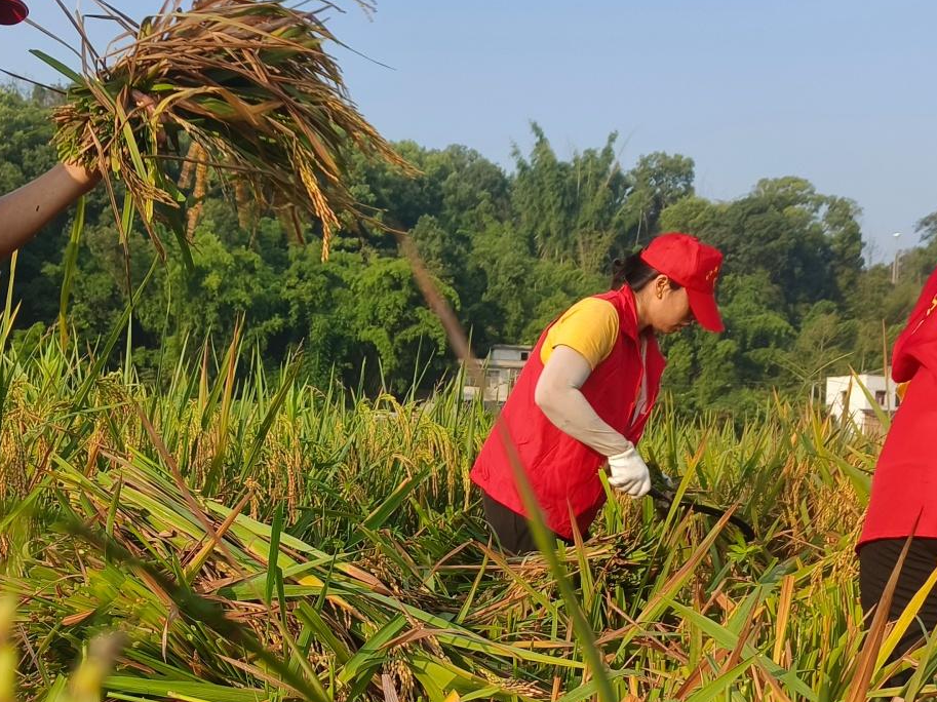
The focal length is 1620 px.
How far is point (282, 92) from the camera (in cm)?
218.1
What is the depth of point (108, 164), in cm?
209.7
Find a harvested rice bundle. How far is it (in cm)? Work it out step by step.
Position in the image: (223, 99)
Edge pixels: (57, 122), (341, 82)
Size in the image = sqrt((341 - 57)^2 + (122 - 82)^2) = 287 px
Real size ≈ 38.6 cm
Distance = focal length * real size / size in the image = 1620 * 38.6 / 287 = 217.9 cm
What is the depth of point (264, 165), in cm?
221.8
